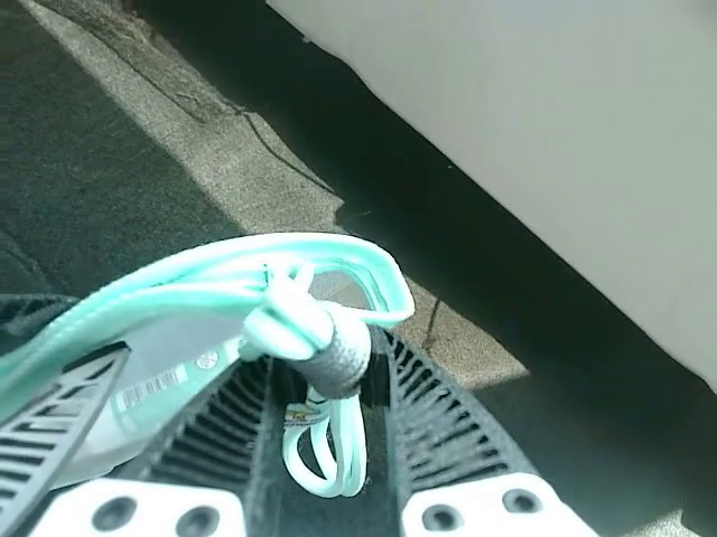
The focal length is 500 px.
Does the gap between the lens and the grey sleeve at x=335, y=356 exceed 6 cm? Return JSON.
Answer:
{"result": true}
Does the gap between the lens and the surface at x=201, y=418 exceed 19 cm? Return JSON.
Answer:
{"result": false}
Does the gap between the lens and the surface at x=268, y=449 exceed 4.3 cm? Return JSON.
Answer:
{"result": true}
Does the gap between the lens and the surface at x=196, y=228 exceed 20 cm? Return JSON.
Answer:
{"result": true}
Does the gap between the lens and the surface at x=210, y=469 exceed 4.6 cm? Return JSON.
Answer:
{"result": true}
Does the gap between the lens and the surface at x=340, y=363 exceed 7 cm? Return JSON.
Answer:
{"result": true}
